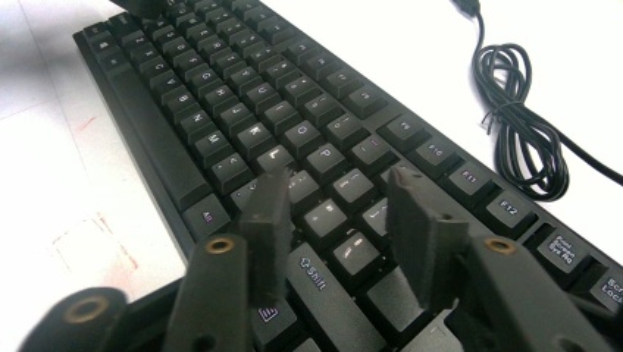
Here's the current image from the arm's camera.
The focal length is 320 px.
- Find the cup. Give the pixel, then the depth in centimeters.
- I can't see the cup here.
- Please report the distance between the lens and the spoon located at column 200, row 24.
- I don't see a spoon.
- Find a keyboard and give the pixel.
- column 219, row 96
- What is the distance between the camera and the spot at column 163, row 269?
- 14.1 cm
